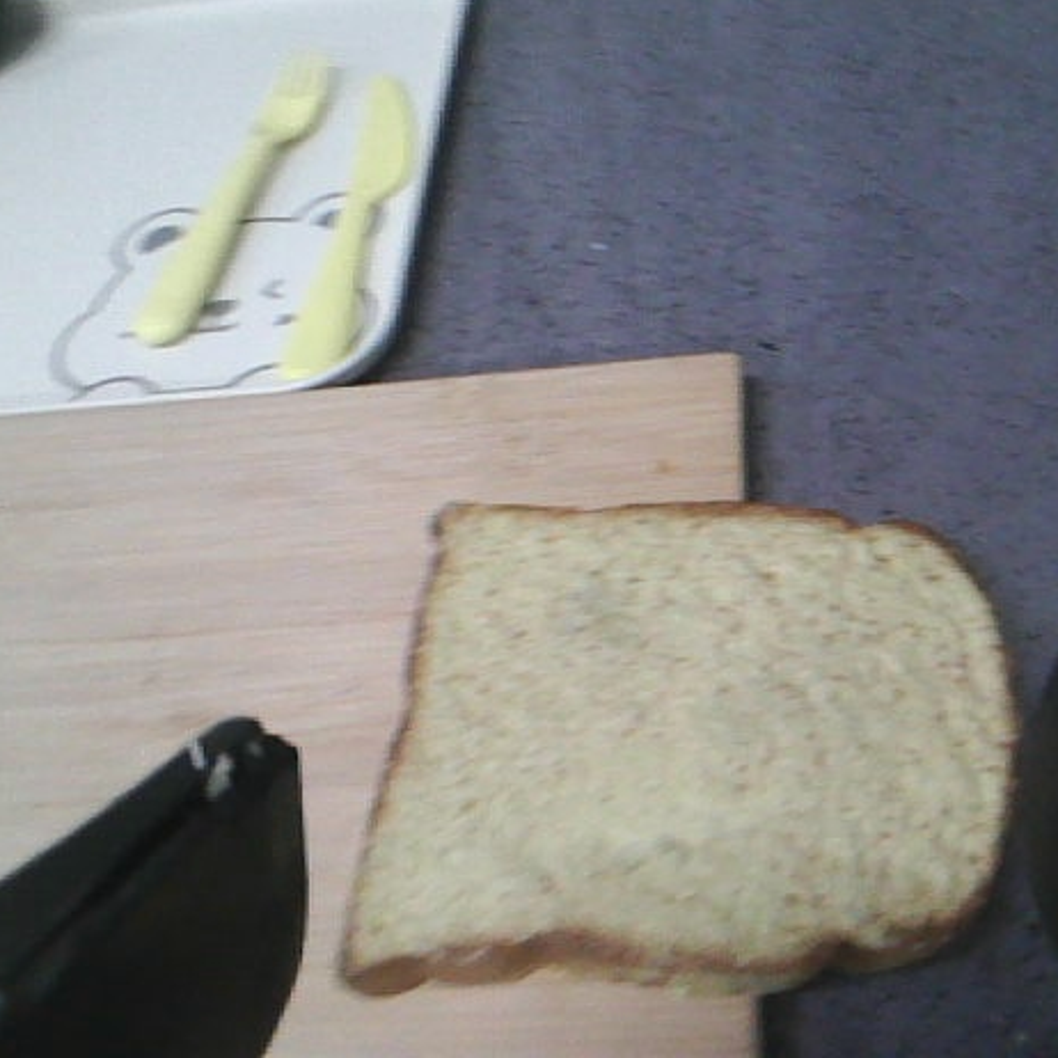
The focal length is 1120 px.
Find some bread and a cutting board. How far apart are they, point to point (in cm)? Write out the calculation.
Bread: at (708, 736), depth: about 25.9 cm
Cutting board: at (138, 575), depth: about 32.7 cm
Difference across the image: about 16.3 cm
Depth difference = 32.7 - 25.9 = 6.8 cm
Straight-line distance = sqrt(difference across the image^2 + depth difference^2) = sqrt(16.3^2 + 6.8^2) = 17.7 cm
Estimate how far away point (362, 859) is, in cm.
25.9
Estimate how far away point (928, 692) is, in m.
0.258
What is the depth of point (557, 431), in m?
0.338
